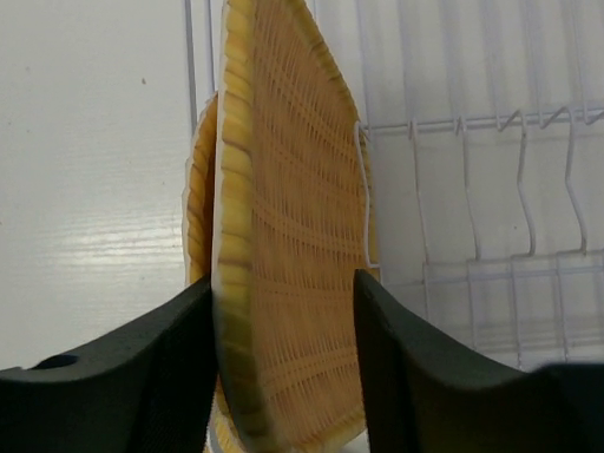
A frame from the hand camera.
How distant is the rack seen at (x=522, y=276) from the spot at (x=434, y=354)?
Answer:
270mm.
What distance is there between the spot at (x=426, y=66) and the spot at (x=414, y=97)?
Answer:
24mm.
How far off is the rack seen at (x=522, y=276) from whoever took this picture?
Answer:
318mm.
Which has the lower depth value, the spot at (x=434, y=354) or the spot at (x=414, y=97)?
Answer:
The spot at (x=434, y=354).
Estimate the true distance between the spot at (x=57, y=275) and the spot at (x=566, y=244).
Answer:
367mm.
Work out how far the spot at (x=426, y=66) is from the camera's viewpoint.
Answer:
329mm.
